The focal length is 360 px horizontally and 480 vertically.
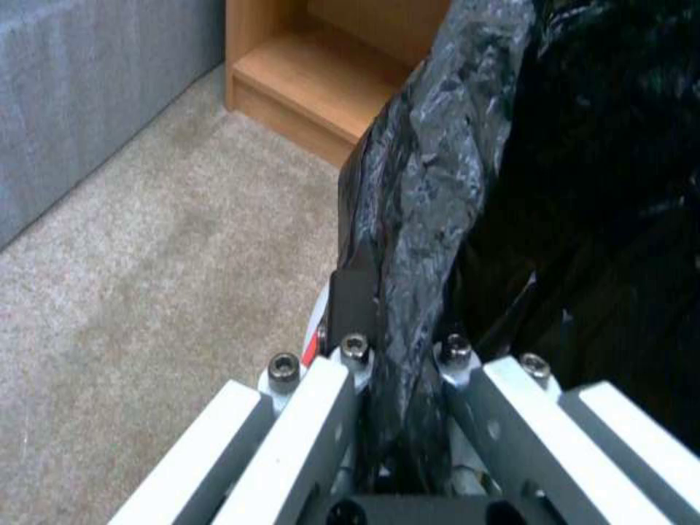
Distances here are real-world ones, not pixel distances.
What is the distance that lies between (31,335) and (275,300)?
0.25 metres

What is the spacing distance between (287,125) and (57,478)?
1.562 feet

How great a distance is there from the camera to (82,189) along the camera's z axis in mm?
469

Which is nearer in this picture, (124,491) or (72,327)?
(124,491)

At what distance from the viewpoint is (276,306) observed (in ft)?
1.49

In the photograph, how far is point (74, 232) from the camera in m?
0.43

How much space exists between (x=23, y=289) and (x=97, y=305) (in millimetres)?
75

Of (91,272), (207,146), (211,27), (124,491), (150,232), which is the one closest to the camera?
(124,491)

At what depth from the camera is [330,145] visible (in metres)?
0.61

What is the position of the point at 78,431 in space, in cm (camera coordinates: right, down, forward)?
(-25.4, 12.0, 33.0)

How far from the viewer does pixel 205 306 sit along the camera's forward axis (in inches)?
16.92

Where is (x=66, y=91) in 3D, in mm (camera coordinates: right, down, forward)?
(-327, -147, 407)

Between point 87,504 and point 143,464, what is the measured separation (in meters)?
0.04

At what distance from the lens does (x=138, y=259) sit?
17.33 inches

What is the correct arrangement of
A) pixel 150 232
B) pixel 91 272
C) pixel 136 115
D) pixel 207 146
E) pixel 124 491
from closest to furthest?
1. pixel 124 491
2. pixel 91 272
3. pixel 150 232
4. pixel 136 115
5. pixel 207 146

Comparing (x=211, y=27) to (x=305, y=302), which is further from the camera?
(x=211, y=27)

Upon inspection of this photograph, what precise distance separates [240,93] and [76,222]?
302 millimetres

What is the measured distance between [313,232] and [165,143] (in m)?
0.26

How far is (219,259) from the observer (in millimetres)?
470

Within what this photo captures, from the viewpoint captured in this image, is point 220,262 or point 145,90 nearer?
point 220,262

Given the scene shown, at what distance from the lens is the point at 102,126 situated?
0.47 meters

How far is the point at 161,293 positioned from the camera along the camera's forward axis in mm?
424

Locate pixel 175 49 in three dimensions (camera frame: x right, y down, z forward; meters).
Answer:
(-0.280, -0.256, 0.569)
